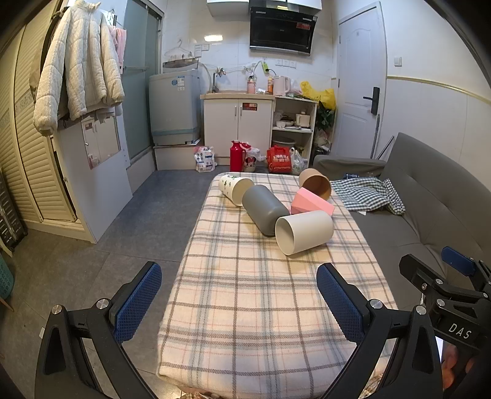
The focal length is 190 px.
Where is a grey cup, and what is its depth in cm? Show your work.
Position in the image: (263, 209)
Edges: (252, 220), (277, 197)
Span in pixels = √((277 - 252)² + (220 - 197)²) = 34 px
True span ≈ 7.0 cm
Depth = focal length × true span / span in pixels = 190 × 7.0 / 34 = 39.1 cm
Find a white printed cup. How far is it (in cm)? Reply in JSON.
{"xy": [234, 187], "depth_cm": 44.3}
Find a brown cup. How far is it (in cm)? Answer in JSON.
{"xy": [315, 183], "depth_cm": 50.4}
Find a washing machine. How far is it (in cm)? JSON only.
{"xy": [175, 104], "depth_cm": 158.4}
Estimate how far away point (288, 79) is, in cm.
161.5
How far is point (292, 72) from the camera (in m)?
1.756
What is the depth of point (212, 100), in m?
1.667
